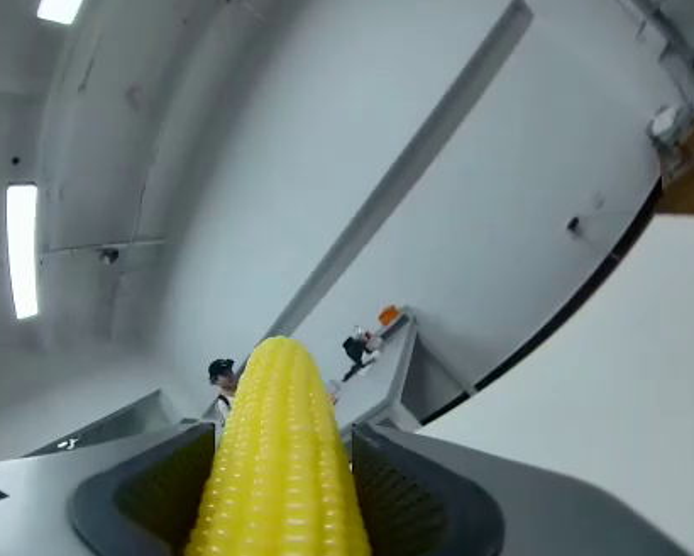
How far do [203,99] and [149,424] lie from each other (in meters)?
5.05

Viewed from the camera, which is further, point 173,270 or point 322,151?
point 173,270

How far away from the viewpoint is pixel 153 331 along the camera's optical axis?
261.3 centimetres

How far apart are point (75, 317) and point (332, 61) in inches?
146.86

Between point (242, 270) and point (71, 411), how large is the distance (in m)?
2.45

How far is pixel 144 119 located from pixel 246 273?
163.2cm

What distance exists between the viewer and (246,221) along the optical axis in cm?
197.0

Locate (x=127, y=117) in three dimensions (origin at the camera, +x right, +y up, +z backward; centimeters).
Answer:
(-166.3, 136.9, -141.6)

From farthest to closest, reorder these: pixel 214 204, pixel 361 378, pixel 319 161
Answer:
pixel 214 204 → pixel 319 161 → pixel 361 378

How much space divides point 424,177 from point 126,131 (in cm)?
232.5

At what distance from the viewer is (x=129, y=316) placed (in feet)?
8.41

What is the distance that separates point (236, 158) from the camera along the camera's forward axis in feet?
6.22

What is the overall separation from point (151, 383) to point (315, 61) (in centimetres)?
375.9

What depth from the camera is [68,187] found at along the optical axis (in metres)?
1.27

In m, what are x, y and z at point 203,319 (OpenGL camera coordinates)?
(-1.441, -0.417, -2.306)

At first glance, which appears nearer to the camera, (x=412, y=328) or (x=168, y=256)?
(x=412, y=328)

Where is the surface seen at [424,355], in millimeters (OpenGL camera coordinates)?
(550, -526, -1775)

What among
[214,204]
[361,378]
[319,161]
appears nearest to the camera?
[361,378]

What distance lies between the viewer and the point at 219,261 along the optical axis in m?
2.12

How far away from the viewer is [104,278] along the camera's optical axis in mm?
2079

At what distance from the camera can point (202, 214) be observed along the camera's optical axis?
2.09 metres

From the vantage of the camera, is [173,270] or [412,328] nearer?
[412,328]

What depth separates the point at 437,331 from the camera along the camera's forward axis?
175.7 centimetres
